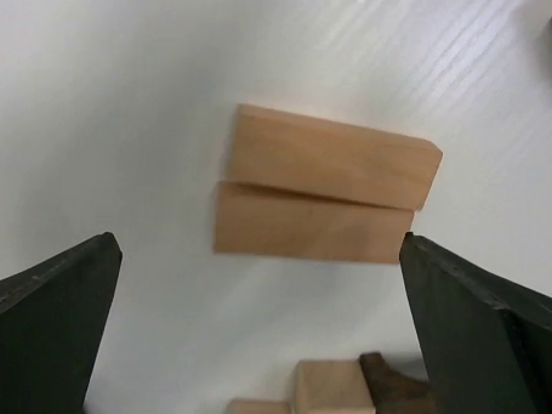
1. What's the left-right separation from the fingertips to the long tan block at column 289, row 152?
Right: 11 mm.
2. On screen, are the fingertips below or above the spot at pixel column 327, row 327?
Above.
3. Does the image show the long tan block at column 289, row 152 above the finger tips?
Yes.
